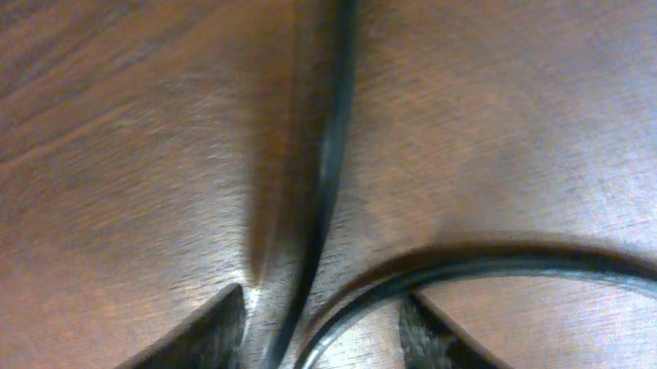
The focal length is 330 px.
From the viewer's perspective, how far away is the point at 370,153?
73 mm

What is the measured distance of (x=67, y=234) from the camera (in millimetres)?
96

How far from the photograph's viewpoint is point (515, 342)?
0.105 m

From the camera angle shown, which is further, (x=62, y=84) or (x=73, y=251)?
(x=73, y=251)

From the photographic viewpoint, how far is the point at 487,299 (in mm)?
95

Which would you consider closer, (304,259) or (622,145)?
(622,145)

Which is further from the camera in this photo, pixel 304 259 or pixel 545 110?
pixel 304 259

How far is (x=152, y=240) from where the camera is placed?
9.4cm

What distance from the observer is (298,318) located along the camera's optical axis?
107 millimetres

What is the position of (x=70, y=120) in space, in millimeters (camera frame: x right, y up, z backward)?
(-59, 15, -76)

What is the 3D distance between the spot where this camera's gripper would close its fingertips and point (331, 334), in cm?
2.0

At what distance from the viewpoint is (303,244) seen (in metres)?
0.089

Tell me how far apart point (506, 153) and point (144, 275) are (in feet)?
0.350

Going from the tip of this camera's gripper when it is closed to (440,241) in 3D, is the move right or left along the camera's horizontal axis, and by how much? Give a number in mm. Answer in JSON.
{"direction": "right", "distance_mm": 29}

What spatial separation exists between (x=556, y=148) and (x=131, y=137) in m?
0.093

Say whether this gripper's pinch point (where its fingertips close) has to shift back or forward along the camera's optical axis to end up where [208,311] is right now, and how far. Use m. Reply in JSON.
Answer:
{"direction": "back", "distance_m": 0.022}

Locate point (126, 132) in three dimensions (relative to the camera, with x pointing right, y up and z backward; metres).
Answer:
(-0.046, 0.012, -0.076)

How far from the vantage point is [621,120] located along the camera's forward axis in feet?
0.212

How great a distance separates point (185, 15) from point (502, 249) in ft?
0.291

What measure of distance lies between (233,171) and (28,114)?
0.048 meters

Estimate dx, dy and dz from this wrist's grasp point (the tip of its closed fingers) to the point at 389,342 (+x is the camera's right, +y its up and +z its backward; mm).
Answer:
(21, -19, -15)

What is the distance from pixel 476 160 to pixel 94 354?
15.8 cm

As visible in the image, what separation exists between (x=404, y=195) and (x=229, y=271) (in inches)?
2.21

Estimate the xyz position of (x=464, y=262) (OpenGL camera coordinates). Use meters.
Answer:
(0.036, -0.021, -0.087)

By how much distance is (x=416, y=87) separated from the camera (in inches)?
2.55
